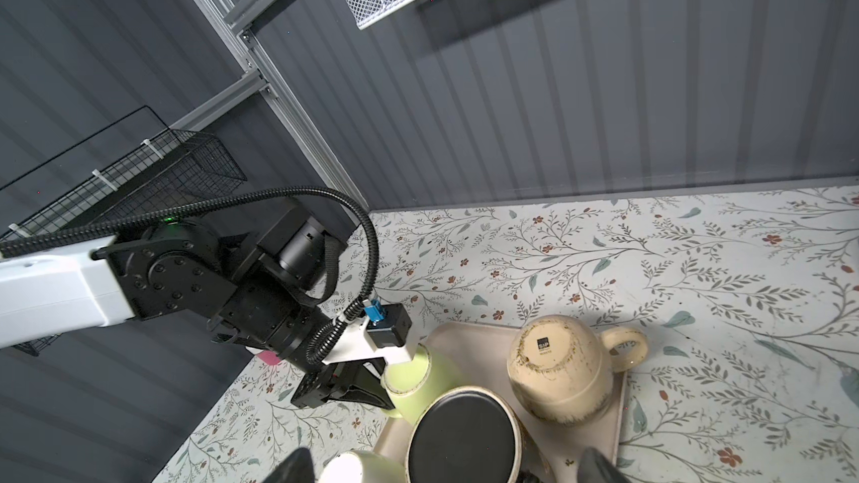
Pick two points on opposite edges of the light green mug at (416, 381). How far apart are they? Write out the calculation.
Real size: about 7.0 cm
Opposite edges: (392, 402), (447, 357)
Size in pixels = sqrt((447 - 392)^2 + (402 - 357)^2) = 71 px
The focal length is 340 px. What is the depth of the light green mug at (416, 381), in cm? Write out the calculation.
Depth = focal length * real size / size in pixels = 340 * 7.0 / 71 = 33.5 cm
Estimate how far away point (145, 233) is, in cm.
26.7
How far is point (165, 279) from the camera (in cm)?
25.3
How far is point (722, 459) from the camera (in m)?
0.282
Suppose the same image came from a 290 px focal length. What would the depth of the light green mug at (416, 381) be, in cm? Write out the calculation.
Depth = focal length * real size / size in pixels = 290 * 7.0 / 71 = 28.6 cm
